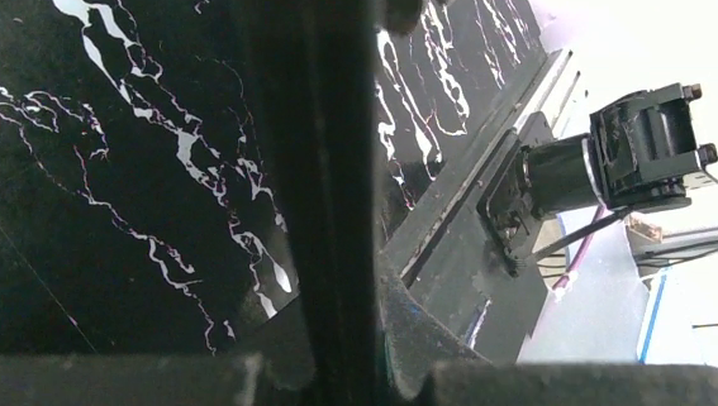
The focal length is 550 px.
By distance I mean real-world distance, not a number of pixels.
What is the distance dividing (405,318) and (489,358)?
306 millimetres

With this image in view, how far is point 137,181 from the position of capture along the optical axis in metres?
0.206

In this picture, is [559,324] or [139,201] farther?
[559,324]

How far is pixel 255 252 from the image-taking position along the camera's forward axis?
0.242m

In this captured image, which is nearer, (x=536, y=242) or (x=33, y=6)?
(x=33, y=6)

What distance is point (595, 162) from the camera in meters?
0.427

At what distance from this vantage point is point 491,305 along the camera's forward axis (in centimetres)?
39.7

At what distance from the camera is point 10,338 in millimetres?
164

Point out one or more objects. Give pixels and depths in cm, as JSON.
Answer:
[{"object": "whiteboard", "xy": [314, 143], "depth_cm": 5.0}]

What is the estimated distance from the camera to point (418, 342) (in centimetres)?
8.5

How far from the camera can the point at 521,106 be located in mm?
536

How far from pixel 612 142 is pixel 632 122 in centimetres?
2.0

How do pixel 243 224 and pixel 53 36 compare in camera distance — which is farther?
pixel 243 224

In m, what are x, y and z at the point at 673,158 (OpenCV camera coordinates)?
(0.218, -0.031, 0.373)

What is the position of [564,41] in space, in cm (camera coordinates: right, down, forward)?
(26.5, -20.9, 69.8)

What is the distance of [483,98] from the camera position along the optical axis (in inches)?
18.51

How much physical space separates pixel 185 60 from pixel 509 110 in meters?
0.351

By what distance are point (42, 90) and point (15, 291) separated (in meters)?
0.068
